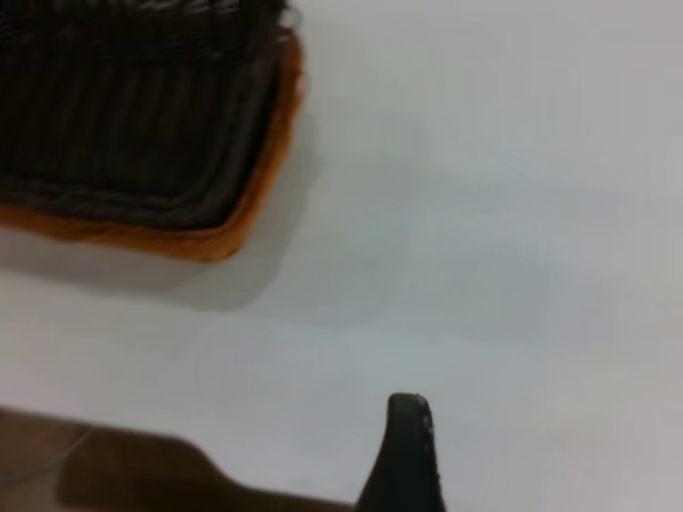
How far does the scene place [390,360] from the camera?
535 mm

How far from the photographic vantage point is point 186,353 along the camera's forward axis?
0.540 m

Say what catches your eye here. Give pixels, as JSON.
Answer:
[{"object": "nested baskets", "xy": [139, 117]}]

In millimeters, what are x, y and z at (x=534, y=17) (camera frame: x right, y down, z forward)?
(204, -251, 672)

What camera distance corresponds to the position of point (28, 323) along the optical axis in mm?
552

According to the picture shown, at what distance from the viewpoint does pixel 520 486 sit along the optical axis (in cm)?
49.7

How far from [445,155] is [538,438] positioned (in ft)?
0.868

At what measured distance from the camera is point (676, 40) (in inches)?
25.92

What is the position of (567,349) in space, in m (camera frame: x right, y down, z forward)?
(0.190, 0.072, 0.536)

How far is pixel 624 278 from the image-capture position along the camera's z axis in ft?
1.833

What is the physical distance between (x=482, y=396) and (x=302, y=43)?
1.281 feet

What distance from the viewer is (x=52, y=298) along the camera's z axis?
0.560 m

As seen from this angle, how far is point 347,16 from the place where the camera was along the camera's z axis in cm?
67.6

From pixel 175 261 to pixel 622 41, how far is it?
491 millimetres

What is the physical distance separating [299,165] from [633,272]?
0.309m
